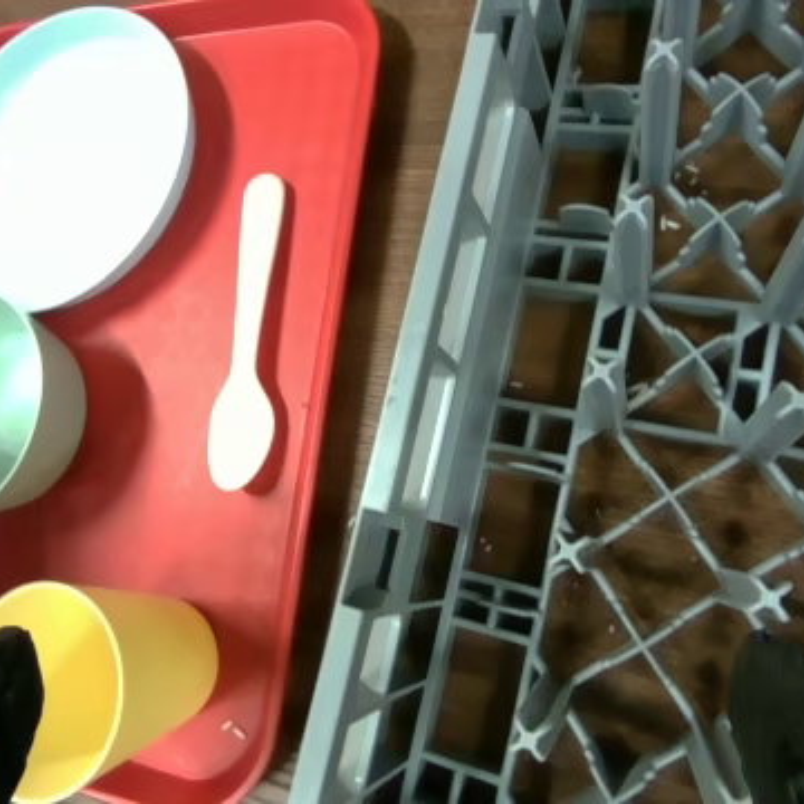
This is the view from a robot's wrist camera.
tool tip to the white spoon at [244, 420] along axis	230 mm
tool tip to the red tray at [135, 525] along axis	226 mm
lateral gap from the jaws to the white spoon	left: 66 mm
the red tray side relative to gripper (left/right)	left
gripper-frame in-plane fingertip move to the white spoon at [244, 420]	left: 66 mm, then down: 77 mm
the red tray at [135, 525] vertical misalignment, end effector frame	down: 134 mm
